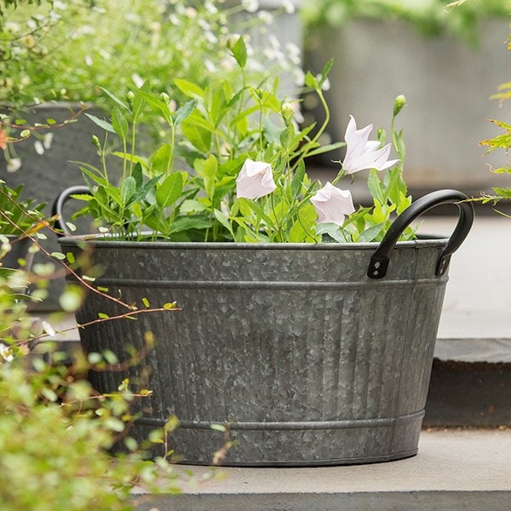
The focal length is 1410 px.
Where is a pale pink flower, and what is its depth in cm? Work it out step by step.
Pixel: (364, 150)
Edge pixels: (346, 129), (382, 169)
Span in the image = sqrt((382 - 346)**2 + (169 - 129)**2) = 54 px
Real span ~ 6.1 cm
Distance = focal length * real span / span in the image = 1410 * 6.1 / 54 = 159.3 cm
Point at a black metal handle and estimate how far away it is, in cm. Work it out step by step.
Pixel: (411, 215)
Edge pixels: (367, 270), (470, 202)
Span in the image = sqrt((470 - 367)**2 + (270 - 202)**2) = 123 px
Real span ~ 13.7 cm
Distance = focal length * real span / span in the image = 1410 * 13.7 / 123 = 157.0 cm
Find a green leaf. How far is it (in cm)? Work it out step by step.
Pixel: (190, 224)
Edge pixels: (171, 226), (210, 221)
Span in the image = sqrt((210 - 171)**2 + (226 - 221)**2) = 39 px
Real span ~ 4.6 cm
Distance = focal length * real span / span in the image = 1410 * 4.6 / 39 = 166.3 cm
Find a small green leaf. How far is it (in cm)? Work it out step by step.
Pixel: (169, 190)
Edge pixels: (159, 206), (180, 172)
Span in the image = sqrt((180 - 159)**2 + (206 - 172)**2) = 40 px
Real span ~ 4.6 cm
Distance = focal length * real span / span in the image = 1410 * 4.6 / 40 = 162.1 cm
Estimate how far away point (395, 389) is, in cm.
161.5
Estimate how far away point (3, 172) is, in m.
2.111
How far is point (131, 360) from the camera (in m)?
1.564
